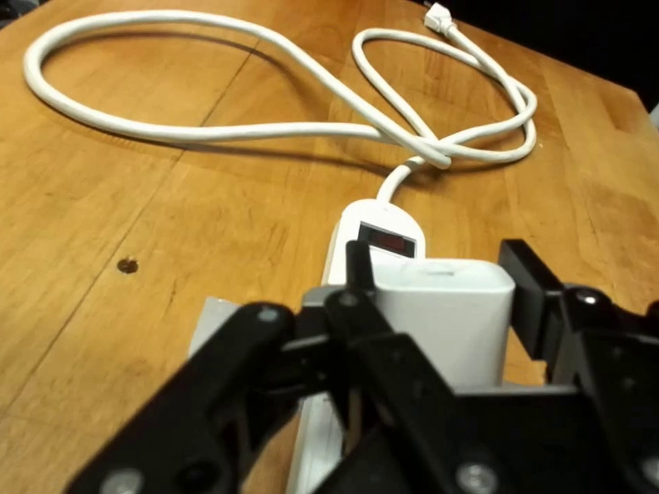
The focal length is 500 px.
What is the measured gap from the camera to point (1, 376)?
197 mm

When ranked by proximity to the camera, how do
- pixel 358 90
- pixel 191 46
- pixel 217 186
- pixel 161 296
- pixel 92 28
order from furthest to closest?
pixel 358 90 > pixel 191 46 > pixel 92 28 > pixel 217 186 > pixel 161 296

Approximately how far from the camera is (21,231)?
243mm

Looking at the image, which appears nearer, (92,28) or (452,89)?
(92,28)

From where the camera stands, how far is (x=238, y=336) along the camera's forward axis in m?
0.109

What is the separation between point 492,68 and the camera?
518 mm

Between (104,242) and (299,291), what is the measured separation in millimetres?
98

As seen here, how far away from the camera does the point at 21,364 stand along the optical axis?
0.662ft

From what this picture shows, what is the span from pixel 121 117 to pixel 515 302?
266mm

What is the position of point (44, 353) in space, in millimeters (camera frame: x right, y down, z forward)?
(-113, 42, 208)

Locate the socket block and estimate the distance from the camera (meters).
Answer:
[390, 217], 0.276 meters

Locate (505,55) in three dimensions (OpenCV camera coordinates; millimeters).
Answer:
(212, -230, 597)

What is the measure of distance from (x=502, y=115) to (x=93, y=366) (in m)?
0.420

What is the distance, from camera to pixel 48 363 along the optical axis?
205mm

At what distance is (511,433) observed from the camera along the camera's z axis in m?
0.082

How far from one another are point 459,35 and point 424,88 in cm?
12.3

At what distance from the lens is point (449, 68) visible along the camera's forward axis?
52.4cm

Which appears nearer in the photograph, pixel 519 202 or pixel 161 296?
pixel 161 296
